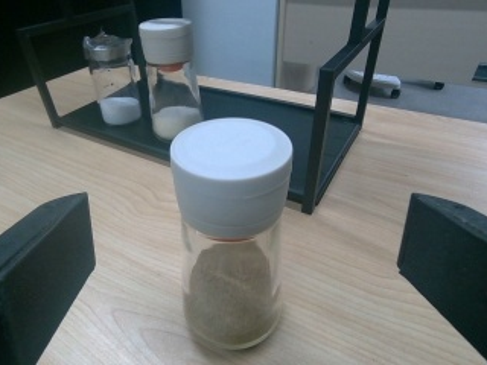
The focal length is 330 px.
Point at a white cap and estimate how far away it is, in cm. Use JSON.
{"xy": [230, 151], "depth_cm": 14.5}
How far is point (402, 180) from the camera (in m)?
0.344
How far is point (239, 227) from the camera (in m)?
0.145
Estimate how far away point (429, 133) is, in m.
0.423
